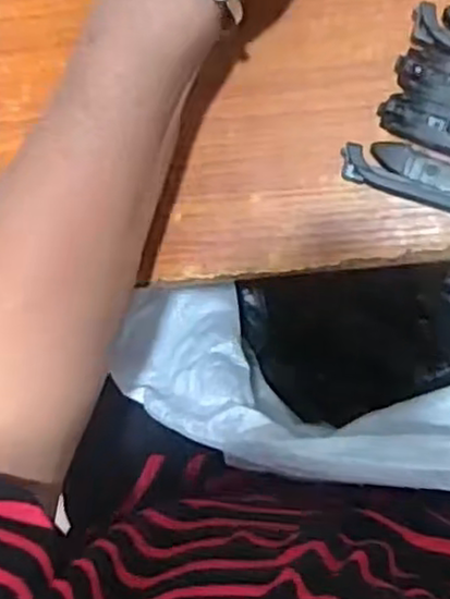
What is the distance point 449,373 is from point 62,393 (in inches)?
11.43

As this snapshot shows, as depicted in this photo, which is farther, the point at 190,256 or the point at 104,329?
the point at 190,256

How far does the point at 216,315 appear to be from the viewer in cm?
47.3

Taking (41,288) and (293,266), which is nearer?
(41,288)

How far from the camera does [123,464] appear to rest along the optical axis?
47.9 cm

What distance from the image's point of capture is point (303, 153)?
370mm

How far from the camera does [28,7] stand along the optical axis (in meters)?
0.40

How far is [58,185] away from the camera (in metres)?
0.30

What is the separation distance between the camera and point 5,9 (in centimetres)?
39.9

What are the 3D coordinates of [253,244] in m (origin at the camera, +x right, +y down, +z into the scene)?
(0.014, -0.027, 0.376)

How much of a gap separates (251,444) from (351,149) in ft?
0.49

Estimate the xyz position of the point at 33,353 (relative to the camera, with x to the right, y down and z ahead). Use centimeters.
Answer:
(-7.5, 2.1, 31.1)

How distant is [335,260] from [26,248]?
14.5cm

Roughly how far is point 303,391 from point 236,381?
0.09m

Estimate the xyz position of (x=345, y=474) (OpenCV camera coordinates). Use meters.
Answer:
(0.057, 0.082, 0.358)

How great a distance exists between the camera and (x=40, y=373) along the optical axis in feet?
1.03

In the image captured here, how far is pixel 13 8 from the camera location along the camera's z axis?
1.305 feet

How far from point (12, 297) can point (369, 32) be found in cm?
20.5

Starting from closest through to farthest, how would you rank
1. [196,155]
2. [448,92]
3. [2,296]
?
[2,296] → [448,92] → [196,155]

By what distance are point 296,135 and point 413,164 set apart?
0.06 meters

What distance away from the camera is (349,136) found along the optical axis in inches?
14.37

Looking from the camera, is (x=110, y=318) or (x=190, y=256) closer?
(x=110, y=318)

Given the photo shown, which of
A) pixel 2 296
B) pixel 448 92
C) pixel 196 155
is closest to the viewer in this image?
pixel 2 296
